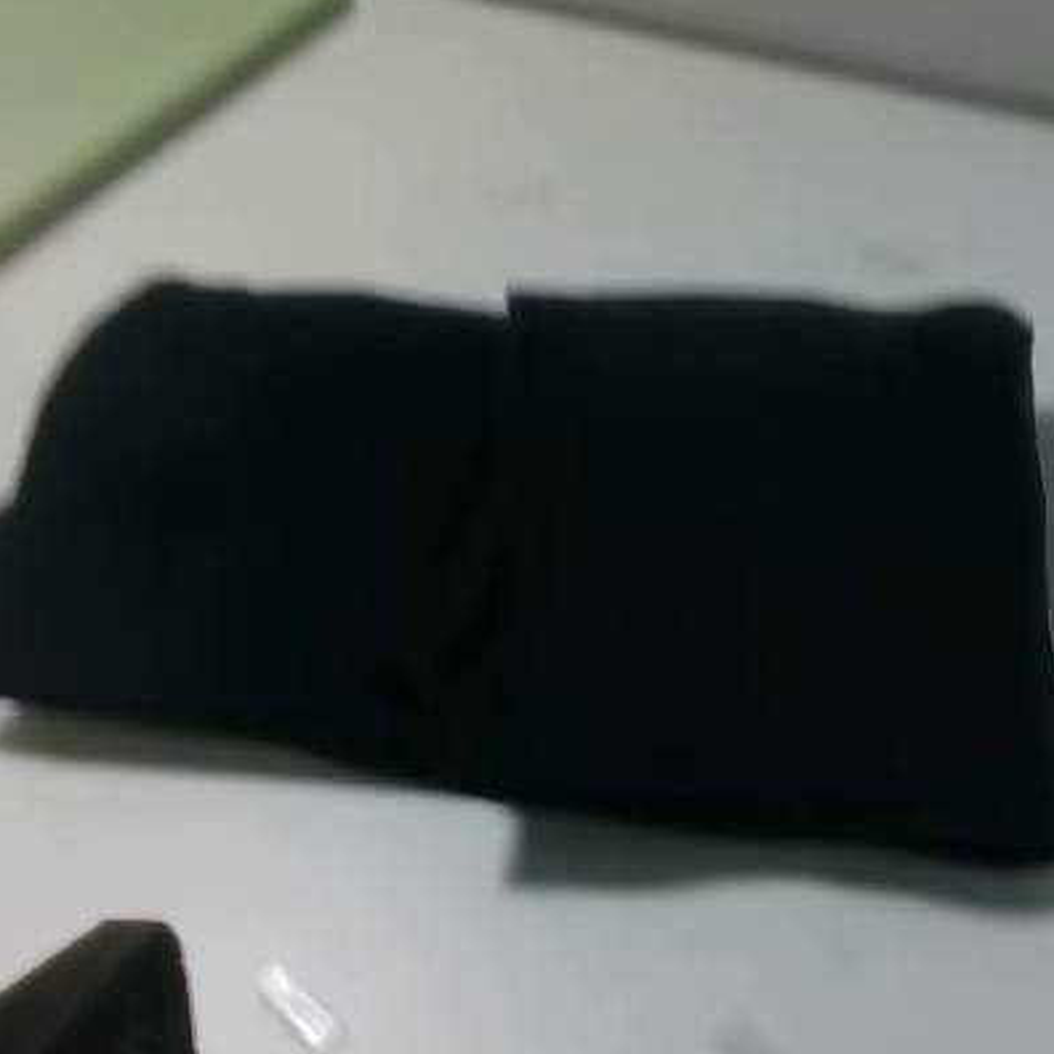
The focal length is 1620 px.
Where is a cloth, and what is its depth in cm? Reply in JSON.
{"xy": [690, 562], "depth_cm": 47.8}
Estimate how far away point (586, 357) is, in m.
0.522
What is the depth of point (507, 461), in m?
0.512
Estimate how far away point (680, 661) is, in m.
0.465
